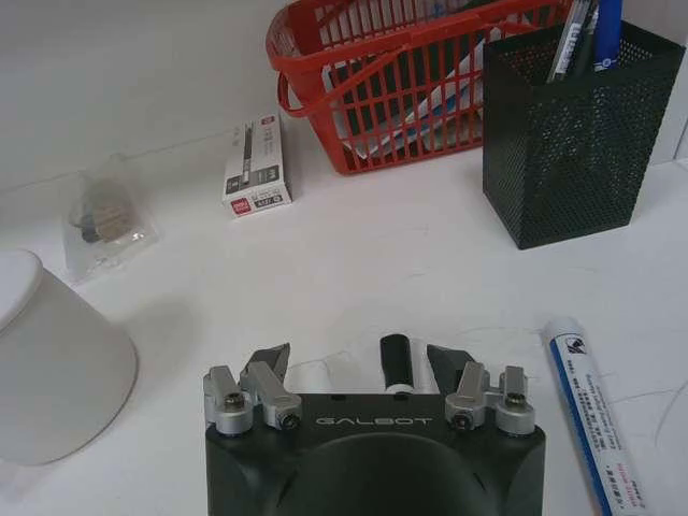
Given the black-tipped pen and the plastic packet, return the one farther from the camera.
the plastic packet
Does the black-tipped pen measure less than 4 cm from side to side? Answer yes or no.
yes
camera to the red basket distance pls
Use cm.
30.4 cm
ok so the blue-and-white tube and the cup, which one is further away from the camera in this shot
the cup
